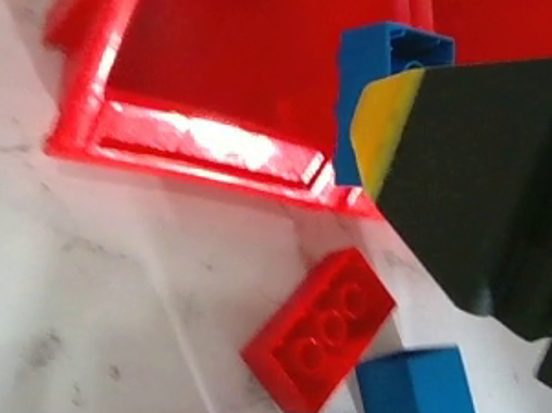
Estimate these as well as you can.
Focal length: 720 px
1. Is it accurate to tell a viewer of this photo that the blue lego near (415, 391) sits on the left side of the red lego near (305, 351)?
no
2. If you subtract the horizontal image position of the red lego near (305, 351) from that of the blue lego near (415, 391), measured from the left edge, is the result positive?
yes
